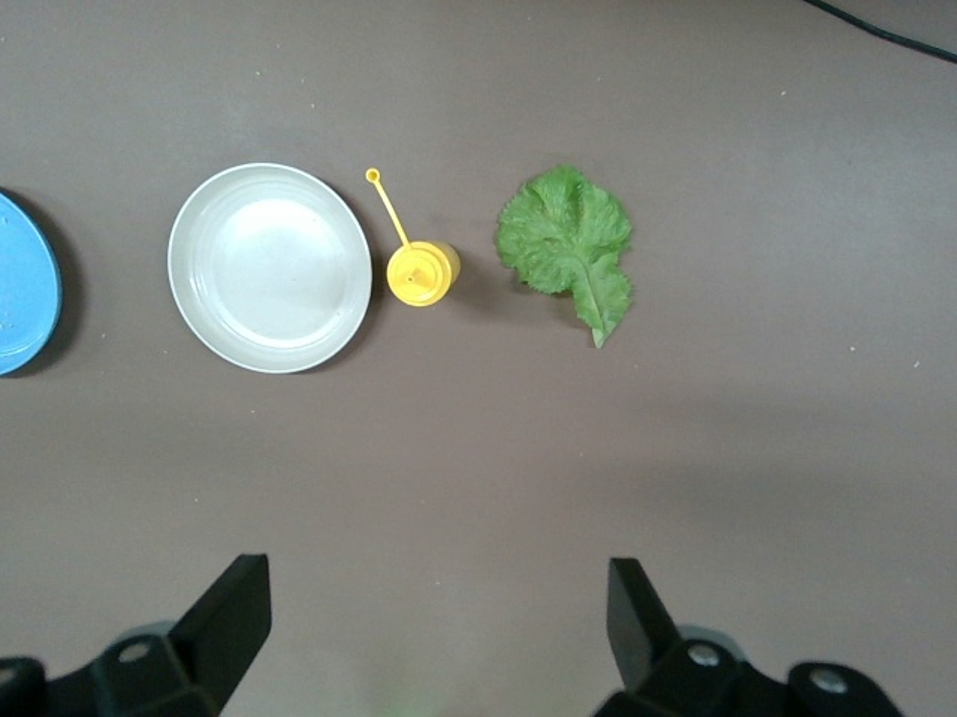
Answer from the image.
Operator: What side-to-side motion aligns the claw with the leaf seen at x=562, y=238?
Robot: Right by 90 millimeters.
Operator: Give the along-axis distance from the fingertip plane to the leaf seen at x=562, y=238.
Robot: 393 millimeters.
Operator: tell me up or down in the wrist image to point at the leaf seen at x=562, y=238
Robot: Up.
